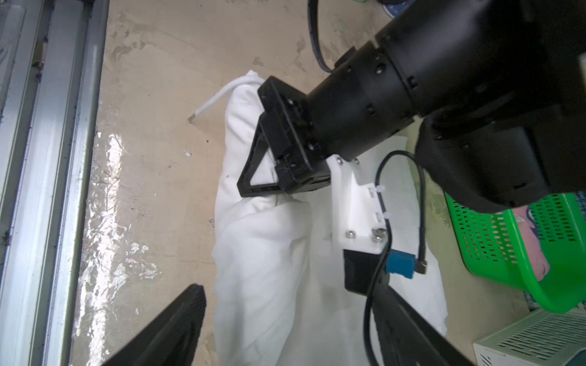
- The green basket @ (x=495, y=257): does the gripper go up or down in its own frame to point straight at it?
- You'd move down.
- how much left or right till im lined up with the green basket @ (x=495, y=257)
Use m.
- Looks like 0.314 metres right.
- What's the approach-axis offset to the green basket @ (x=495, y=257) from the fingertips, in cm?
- 17.4 centimetres ahead.
